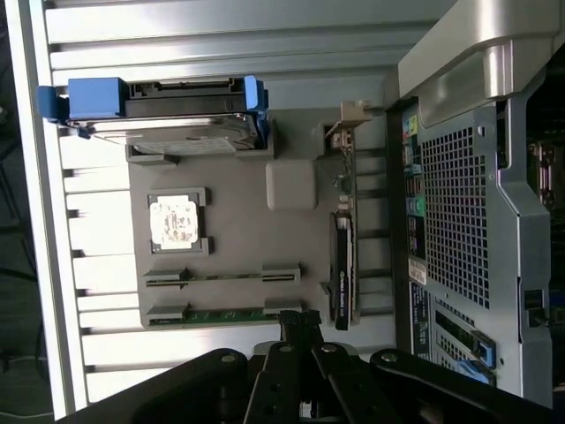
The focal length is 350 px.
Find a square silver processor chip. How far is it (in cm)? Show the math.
Location: (173, 215)
Edge pixels: (172, 195), (175, 249)
Size in the image = sqrt((175 - 172)^2 + (249 - 195)^2) = 54 px
Physical size ≈ 5.0 cm
Distance from the camera = focal length * physical size / size in the image = 350 * 5.0 / 54 = 32.4 cm
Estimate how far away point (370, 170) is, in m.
0.342
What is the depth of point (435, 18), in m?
0.330
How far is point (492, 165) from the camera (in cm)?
19.1
